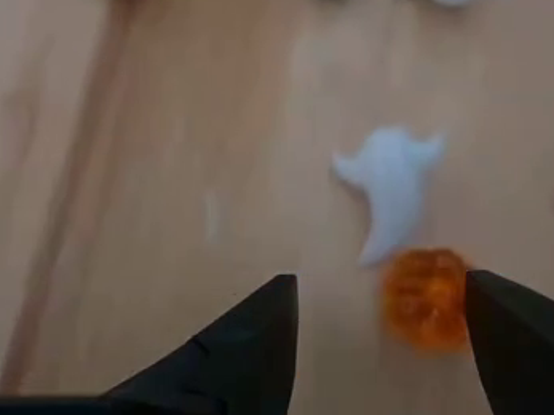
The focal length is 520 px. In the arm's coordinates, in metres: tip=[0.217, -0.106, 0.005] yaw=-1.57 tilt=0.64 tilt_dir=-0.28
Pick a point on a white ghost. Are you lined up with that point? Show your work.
White ghost: at (390, 187)
Where the gripper would land if lowered straight down: (375, 298)
Gap right in the image ≈ 0.003 m
Gap up in the image ≈ 0.026 m
Image right, in the arm's axes = (cos(yaw), sin(yaw)) = (cos(-1.57), sin(-1.57)) = (0.001, -1.000)
Image up, in the arm's axes = (-sin(yaw), cos(yaw)) = (1.000, 0.001)
Move = gap right · image right + gap up · image up = 0.003 · (0.001, -1.000) + 0.026 · (1.000, 0.001) = (0.026, -0.003) m
Goal = tip + move = (0.217, -0.106) + (0.026, -0.003) = (0.243, -0.109) m
Length of the move = √(0.026² + (-0.003)²) = 0.026 m
Lined up (within 0.02 m)? 0.026 ≥ 0.02, so no
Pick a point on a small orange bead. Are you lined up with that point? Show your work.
Small orange bead: at (425, 297)
Where the gripper would land if lowered straight down: (375, 298)
Gap right in the image ≈ 0.010 m
Gap up in the image ≈ 0.000 m
Image right, in the arm's axes = (cos(yaw), sin(yaw)) = (cos(-1.57), sin(-1.57)) = (0.001, -1.000)
Image up, in the arm's axes = (-sin(yaw), cos(yaw)) = (1.000, 0.001)
Move = gap right · image right + gap up · image up = 0.010 · (0.001, -1.000) + 0.000 · (1.000, 0.001) = (0.000, -0.010) m
Goal = tip + move = (0.217, -0.106) + (0.000, -0.010) = (0.217, -0.116) m
Length of the move = √(0.000² + (-0.010)²) = 0.010 m
Lined up (within 0.02 m)? 0.010 < 0.02, so yes
